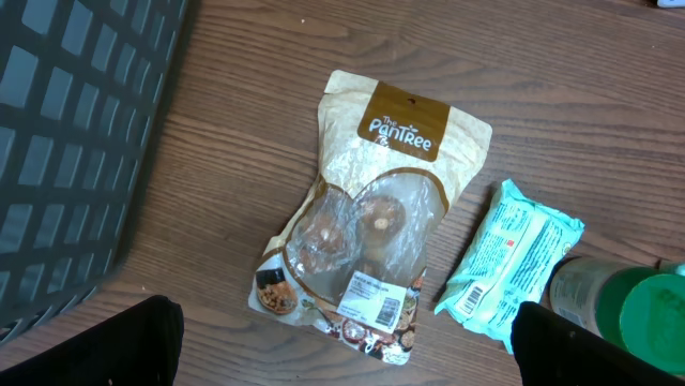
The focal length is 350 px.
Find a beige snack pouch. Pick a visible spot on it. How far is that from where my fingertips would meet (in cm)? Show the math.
Where the fingertips would meet: pixel (340, 317), depth ≈ 9.5 cm
Beige snack pouch: pixel (402, 145), depth ≈ 28.5 cm
Forward = object depth − fingertip depth = 28.5 − 9.5 = 19.0 cm
Right of the fingertips ≈ 4.9 cm
Down from the fingertips ≈ -7.3 cm
Total distance = √(forward² + right² + down²) = √(19.0² + 4.9² + (-7.3)²) = 20.9 cm
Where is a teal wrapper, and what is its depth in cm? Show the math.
Pixel: (527, 235)
Edges: (471, 330), (543, 206)
Size in pixels = √((543 − 471)² + (330 − 206)²) = 143 px
Physical size ≈ 12.0 cm
Depth = focal length × physical size ÷ size in pixels = 350 × 12.0 ÷ 143 = 29.4 cm
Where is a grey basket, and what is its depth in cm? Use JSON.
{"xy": [87, 48], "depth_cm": 18.8}
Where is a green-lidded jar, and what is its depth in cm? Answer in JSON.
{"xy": [622, 299], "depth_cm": 22.7}
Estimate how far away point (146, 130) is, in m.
0.274
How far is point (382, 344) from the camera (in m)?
0.283
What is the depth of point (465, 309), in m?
0.291
